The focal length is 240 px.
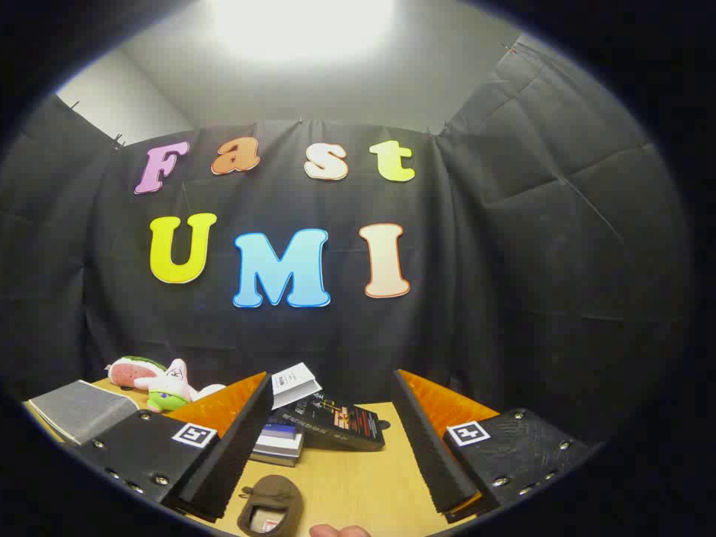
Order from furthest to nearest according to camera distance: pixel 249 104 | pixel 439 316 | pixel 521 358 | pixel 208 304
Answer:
pixel 249 104
pixel 439 316
pixel 208 304
pixel 521 358

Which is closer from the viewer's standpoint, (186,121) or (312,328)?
(312,328)

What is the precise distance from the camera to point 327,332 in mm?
854

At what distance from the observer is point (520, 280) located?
67.5 centimetres

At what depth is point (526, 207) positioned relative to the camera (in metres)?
0.649

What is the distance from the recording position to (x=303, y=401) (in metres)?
0.460

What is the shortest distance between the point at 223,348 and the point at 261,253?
446 millimetres

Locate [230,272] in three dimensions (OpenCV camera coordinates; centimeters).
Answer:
(-47.9, 1.4, 83.3)

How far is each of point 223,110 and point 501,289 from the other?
1.867 meters

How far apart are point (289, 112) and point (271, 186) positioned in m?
0.703

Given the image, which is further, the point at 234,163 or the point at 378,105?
the point at 378,105

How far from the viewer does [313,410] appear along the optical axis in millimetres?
442

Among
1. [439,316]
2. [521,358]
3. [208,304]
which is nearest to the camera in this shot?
[521,358]

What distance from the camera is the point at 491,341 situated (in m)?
0.762

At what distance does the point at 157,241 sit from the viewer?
79.1 cm

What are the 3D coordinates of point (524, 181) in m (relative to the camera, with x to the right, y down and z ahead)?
(0.584, -0.346, 0.649)

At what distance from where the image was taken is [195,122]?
1.037 meters

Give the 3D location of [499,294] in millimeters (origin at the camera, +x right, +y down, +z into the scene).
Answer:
(515, 100, 780)

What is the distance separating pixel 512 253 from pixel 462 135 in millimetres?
704

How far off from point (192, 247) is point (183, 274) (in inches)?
5.26

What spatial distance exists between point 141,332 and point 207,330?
352mm

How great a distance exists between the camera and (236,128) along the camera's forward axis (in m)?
0.958

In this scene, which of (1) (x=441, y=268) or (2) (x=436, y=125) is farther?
(2) (x=436, y=125)
